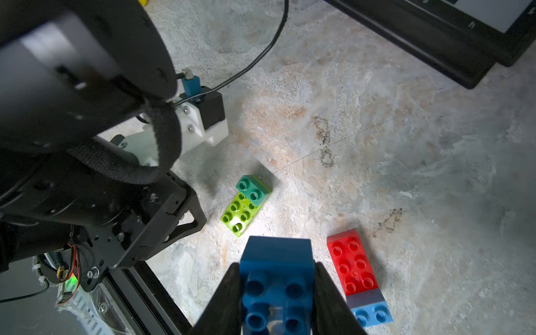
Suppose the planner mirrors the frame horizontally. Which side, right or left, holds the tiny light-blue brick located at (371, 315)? left
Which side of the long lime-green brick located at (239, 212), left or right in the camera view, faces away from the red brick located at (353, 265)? left
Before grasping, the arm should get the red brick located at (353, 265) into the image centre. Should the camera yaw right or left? right
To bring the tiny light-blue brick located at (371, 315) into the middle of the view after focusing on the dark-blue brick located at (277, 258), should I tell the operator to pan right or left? right
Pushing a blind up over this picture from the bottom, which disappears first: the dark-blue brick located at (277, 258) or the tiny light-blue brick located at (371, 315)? the tiny light-blue brick
